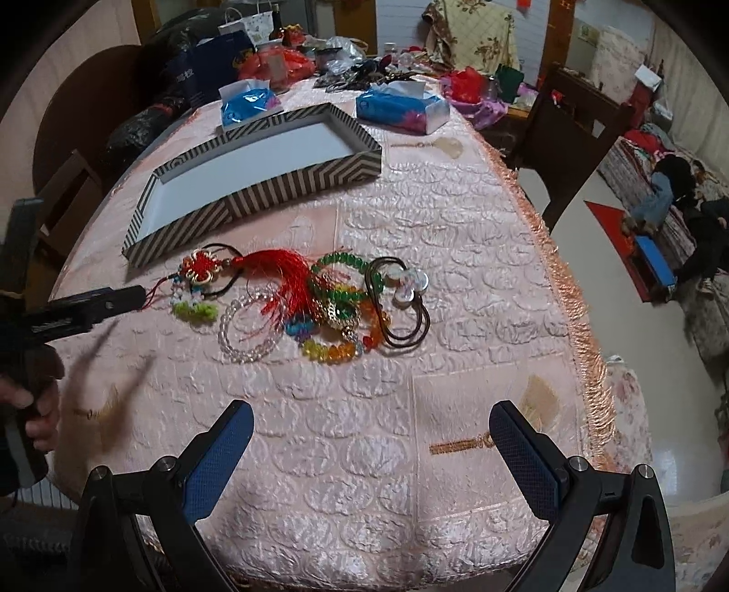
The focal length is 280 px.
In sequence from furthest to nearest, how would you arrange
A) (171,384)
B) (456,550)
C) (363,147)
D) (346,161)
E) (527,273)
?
1. (363,147)
2. (346,161)
3. (527,273)
4. (171,384)
5. (456,550)

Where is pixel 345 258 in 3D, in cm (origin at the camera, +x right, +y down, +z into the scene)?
(-1.9, -5.6, 24.2)

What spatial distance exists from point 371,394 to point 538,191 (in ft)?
5.953

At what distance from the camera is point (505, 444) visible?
0.094 metres

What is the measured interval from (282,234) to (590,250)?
68.91 inches

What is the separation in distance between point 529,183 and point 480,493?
186.4cm

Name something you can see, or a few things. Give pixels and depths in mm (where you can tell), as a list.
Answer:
- dark wooden chair (573, 137): 487 mm
- green-and-white fuzzy bracelet (194, 310)
- shallow striped tray (255, 201): 265 mm
- clear bead bracelet (248, 335)

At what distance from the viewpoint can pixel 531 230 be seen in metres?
0.254

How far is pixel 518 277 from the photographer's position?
0.229 m

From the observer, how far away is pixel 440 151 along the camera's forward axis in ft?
1.089

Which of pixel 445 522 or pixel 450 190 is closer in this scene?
pixel 445 522

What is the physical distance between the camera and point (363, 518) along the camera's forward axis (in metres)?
0.148

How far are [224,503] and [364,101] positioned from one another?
0.543 meters

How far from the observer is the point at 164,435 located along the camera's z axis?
17.2 centimetres

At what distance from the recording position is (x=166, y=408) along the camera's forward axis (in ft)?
0.600

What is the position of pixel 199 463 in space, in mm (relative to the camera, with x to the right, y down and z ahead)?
(-50, 42, 66)

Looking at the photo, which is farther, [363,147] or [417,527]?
[363,147]

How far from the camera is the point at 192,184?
13.12 inches
